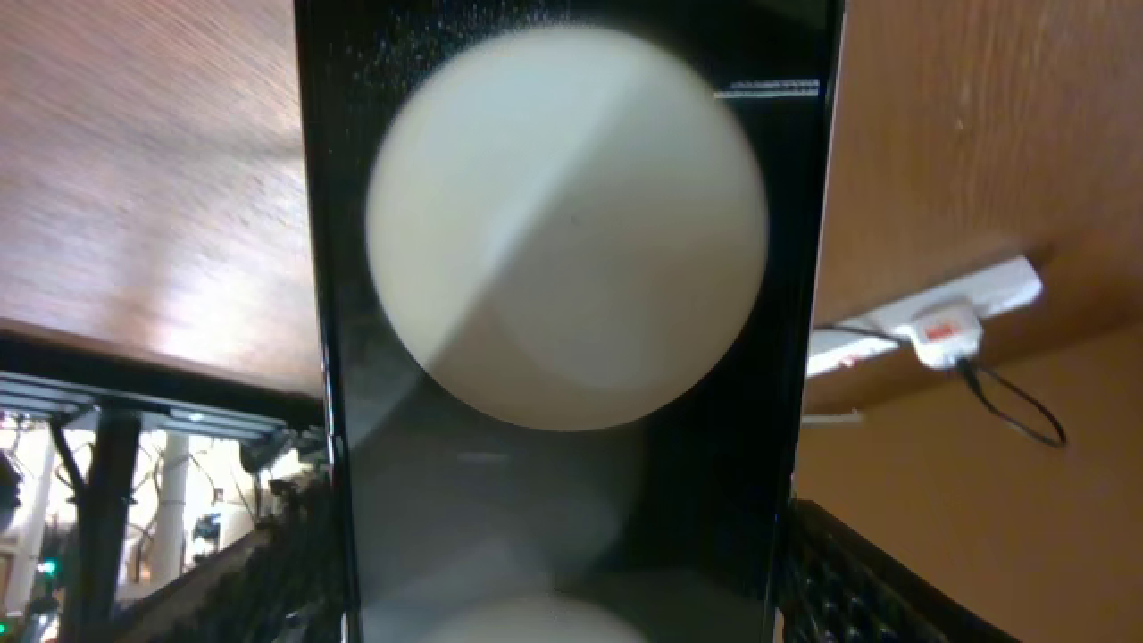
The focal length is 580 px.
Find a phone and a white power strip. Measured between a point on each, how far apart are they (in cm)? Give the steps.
Phone: pixel (600, 527), depth ≈ 8.8 cm
White power strip: pixel (997, 288), depth ≈ 48.1 cm
Gap in the image plane ≈ 35.7 cm
Depth gap = 48.1 - 8.8 = 39.3 cm
Distance = √(gap in the image plane² + depth gap²) = √(35.7² + 39.3²) = 53.1 cm
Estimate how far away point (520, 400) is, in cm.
8.5
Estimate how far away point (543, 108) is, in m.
0.078
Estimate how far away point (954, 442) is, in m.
0.803
